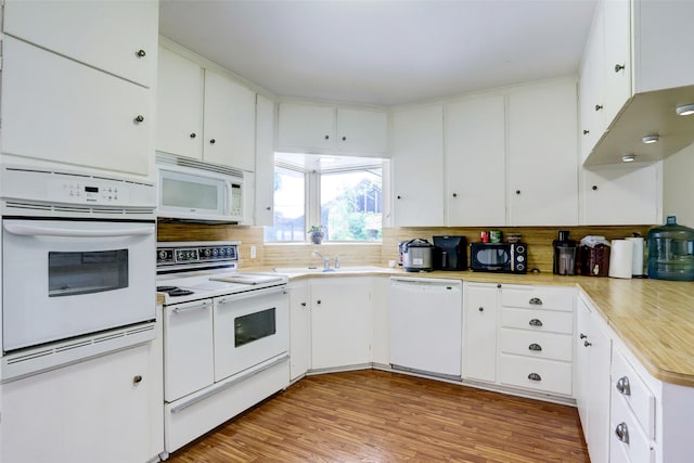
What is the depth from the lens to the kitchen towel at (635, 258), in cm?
251.4
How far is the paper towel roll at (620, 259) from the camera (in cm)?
249.9
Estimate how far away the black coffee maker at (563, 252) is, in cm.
280.7
